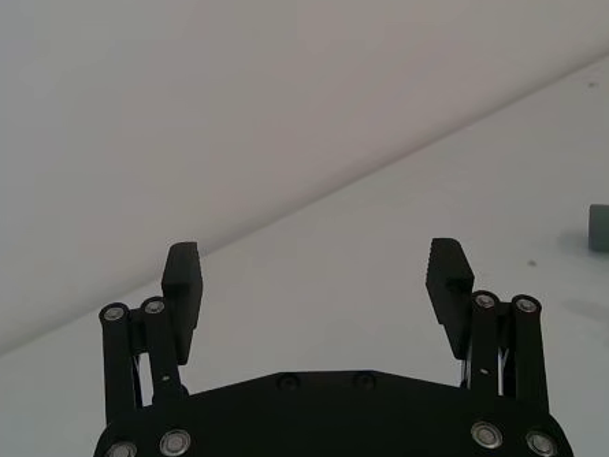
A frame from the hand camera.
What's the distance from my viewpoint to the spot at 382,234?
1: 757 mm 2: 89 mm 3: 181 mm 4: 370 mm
4
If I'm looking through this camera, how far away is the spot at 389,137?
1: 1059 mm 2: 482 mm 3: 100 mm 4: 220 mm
2
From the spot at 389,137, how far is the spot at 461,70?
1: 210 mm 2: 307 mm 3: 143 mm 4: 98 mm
4
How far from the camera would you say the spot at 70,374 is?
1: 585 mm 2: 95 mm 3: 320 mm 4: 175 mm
3
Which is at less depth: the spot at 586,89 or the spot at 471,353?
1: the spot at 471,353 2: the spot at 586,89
1
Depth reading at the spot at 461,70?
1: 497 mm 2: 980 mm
1
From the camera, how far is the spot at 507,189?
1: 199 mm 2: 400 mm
2
